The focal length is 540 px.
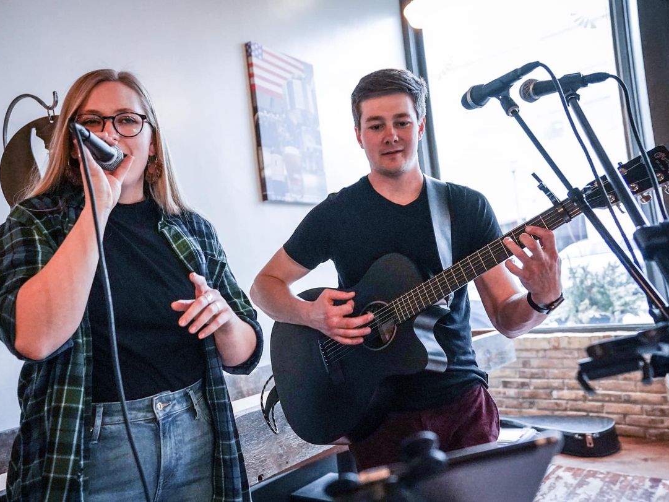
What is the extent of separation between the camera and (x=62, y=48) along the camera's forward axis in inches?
88.0

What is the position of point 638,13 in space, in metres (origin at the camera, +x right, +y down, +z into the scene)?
(1.80, -1.40, 3.22)

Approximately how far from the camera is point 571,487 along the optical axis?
2.79m

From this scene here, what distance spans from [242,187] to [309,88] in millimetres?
954

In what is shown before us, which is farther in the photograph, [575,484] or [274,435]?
[575,484]

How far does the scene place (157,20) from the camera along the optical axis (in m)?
2.66

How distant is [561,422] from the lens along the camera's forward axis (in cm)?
340

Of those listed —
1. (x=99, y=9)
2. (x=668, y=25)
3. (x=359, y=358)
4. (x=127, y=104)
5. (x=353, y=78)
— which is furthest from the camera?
(x=353, y=78)

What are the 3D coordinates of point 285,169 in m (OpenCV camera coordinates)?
(-0.29, -0.48, 3.20)

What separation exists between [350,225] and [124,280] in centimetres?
83

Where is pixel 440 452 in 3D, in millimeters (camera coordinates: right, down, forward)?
(119, 226, 605)

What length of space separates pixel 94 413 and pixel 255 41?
259cm

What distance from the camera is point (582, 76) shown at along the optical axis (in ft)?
3.73

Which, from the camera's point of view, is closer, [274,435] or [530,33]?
[274,435]

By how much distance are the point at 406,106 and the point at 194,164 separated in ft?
4.28

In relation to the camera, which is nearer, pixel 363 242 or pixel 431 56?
pixel 363 242

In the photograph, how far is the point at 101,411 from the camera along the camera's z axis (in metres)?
1.12

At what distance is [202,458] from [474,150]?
140 inches

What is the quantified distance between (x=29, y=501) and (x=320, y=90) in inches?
121

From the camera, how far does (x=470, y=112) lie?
4.32 meters

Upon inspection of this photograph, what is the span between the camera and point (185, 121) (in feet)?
8.94

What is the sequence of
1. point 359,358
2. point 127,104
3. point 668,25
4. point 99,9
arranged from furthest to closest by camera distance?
point 668,25 → point 99,9 → point 359,358 → point 127,104

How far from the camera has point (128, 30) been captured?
8.28ft
